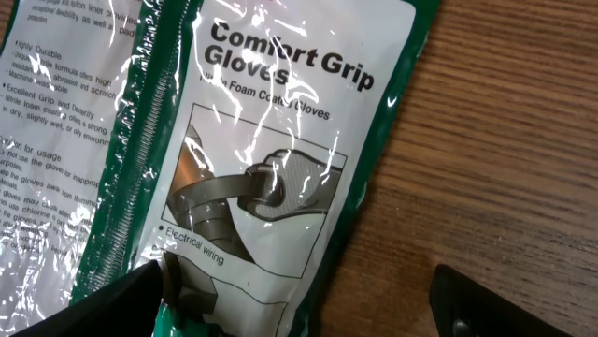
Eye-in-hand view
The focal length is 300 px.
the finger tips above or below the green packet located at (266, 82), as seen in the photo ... below
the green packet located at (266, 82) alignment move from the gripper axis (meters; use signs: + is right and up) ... (-0.008, 0.057)
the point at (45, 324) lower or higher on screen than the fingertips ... lower
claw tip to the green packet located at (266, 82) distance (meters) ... 0.060
